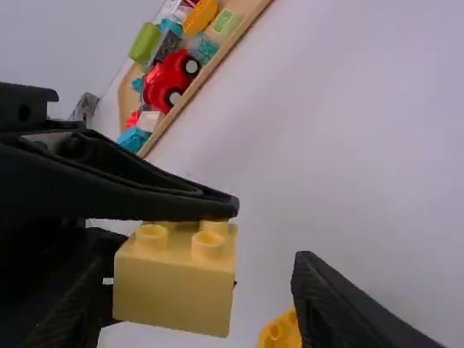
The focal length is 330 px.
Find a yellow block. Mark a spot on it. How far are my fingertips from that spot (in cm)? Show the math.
Where the fingertips would meet: pixel (199, 271), depth ≈ 9.5 cm
Yellow block: pixel (172, 298), depth ≈ 8.6 cm
Ahead = object depth - fingertip depth = 8.6 - 9.5 = -0.9 cm
Right of the fingertips ≈ -0.7 cm
Down from the fingertips ≈ 0.4 cm
Straight-line distance = √(ahead² + right² + down²) = √((-0.9)² + (-0.7)² + 0.4²) = 1.2 cm
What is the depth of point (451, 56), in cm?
20.3
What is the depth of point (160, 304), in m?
0.087
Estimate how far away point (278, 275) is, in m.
0.237
